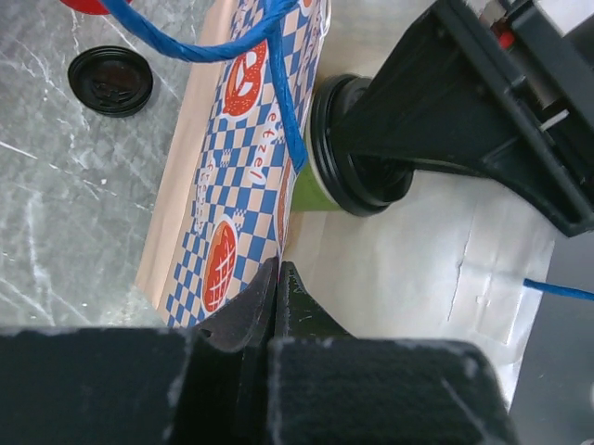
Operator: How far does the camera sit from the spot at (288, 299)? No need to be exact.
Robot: 98mm
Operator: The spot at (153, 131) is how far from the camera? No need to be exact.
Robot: 454mm
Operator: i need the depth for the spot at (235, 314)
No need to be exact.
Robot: 88mm
